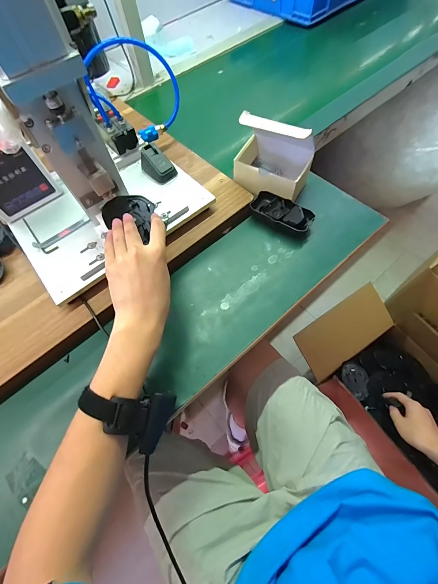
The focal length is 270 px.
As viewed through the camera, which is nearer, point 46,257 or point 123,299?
point 123,299

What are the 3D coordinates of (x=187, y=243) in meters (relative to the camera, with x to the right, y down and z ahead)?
(-0.055, -0.084, 0.468)

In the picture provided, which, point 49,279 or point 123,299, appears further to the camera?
point 49,279

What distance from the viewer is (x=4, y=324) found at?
1.366ft

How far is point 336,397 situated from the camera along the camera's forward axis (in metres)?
0.755

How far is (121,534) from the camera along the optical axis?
0.890m

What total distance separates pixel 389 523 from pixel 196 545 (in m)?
0.279

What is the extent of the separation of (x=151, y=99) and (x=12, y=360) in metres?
0.759

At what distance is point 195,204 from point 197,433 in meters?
0.878

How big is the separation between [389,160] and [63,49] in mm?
1085

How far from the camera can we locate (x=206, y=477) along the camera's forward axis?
0.475 m

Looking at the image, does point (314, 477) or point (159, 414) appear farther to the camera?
point (314, 477)

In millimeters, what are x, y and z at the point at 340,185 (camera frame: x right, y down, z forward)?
(522, -458, 1165)

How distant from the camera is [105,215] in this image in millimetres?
403

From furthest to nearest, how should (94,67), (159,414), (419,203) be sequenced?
1. (419,203)
2. (94,67)
3. (159,414)

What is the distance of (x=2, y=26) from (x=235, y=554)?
2.126 ft

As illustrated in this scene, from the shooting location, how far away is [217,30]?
892mm

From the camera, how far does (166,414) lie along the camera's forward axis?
33.7 cm

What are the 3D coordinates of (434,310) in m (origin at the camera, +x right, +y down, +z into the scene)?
(0.699, 0.059, 0.878)

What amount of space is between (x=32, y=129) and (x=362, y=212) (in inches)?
20.04

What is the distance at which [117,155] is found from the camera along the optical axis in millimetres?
509

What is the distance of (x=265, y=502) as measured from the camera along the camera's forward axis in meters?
0.448

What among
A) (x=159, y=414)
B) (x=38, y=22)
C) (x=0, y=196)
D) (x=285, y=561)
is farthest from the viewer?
(x=0, y=196)
